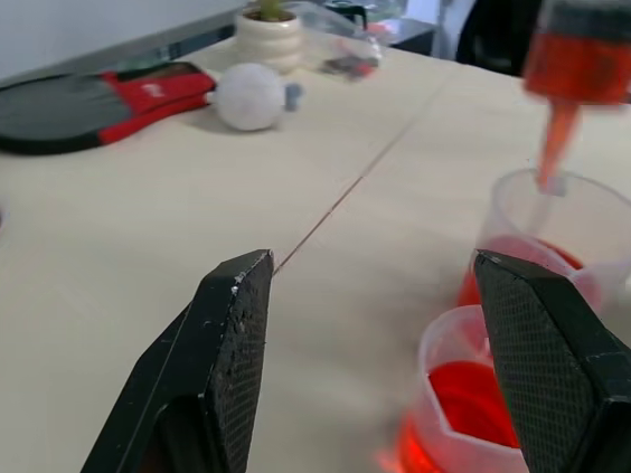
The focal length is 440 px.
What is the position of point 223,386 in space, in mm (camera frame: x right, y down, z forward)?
(-13, 22, 65)

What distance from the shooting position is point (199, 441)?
0.062 m

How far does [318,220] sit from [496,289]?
1.003 ft

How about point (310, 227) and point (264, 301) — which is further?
point (310, 227)

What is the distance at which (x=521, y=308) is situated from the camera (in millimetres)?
77

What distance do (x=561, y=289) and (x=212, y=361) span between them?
0.191ft

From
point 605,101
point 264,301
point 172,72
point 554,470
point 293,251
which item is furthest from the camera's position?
point 172,72

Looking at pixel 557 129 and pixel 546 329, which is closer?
pixel 546 329

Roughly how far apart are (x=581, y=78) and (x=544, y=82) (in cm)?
1.3

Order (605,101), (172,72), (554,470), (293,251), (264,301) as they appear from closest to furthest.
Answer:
(554,470) → (264,301) → (605,101) → (293,251) → (172,72)

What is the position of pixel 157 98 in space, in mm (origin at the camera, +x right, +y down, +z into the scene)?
(-184, -161, 518)

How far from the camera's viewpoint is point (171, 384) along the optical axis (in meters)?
0.061

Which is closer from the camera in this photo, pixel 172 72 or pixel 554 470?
pixel 554 470

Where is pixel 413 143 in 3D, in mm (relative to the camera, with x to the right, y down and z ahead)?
(113, -108, 507)

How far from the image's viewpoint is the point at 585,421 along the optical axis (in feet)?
0.194

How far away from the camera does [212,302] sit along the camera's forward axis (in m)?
0.073

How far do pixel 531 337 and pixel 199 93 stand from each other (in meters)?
0.531

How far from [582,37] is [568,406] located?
14.4 cm

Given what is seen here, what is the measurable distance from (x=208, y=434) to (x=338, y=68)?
25.59 inches

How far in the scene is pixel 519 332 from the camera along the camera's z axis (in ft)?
0.257

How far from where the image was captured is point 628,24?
145mm

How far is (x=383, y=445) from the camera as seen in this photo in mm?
242

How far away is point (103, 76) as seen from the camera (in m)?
0.554
